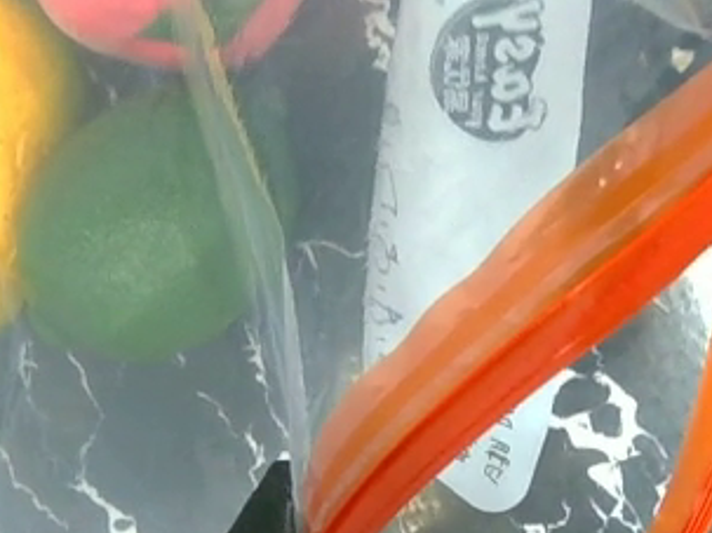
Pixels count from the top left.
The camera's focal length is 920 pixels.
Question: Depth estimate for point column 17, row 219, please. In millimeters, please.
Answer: Roughly 297 mm.

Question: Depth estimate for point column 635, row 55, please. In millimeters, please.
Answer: Roughly 255 mm.

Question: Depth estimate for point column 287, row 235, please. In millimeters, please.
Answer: Roughly 285 mm.

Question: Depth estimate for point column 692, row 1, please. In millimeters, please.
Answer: Roughly 253 mm.

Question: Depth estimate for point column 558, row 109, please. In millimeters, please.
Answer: Roughly 261 mm.

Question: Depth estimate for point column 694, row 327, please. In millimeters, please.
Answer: Roughly 261 mm.

